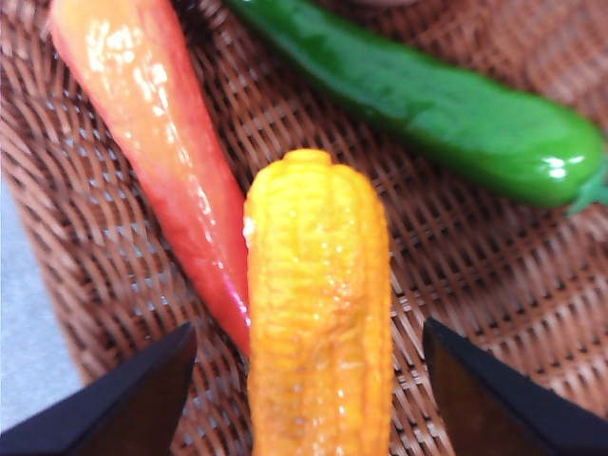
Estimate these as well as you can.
jaw tips to the basket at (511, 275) forward along the gripper's axis (centimeters) = 3.7
L/R of the basket w.r.t. gripper = right
alignment offset from the gripper axis to the corn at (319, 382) (centimeters; positive means right and up) = 0.1, -1.3
estimated depth of the corn (centimeters) = 12.2
